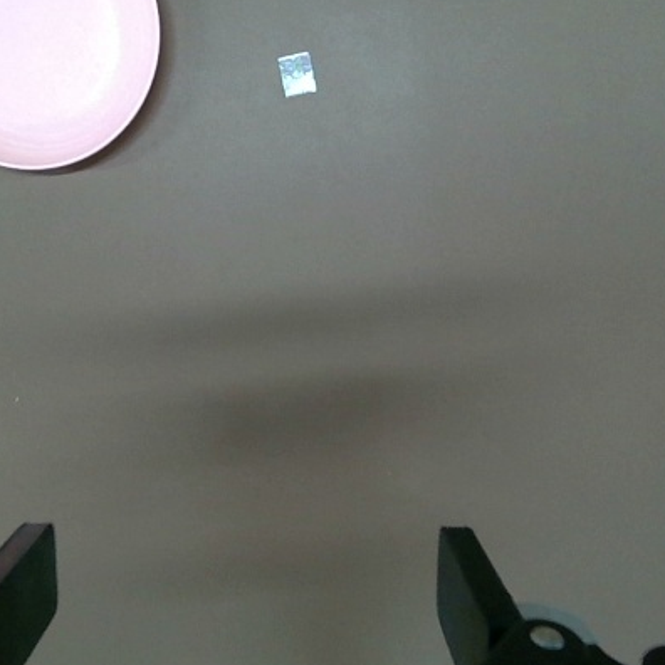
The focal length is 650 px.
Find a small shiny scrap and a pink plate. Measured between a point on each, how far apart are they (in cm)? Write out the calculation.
Small shiny scrap: at (294, 74), depth ~ 49.5 cm
Pink plate: at (24, 24), depth ~ 48.7 cm
Difference in the image plane ~ 20.7 cm
Depth difference = 49.5 - 48.7 = 0.8 cm
Distance = sqrt(difference in the image plane**2 + depth difference**2) = sqrt(20.7**2 + 0.8**2) = 20.7 cm
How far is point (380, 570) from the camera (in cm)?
56.4
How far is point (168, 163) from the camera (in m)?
0.51
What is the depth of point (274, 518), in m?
0.56
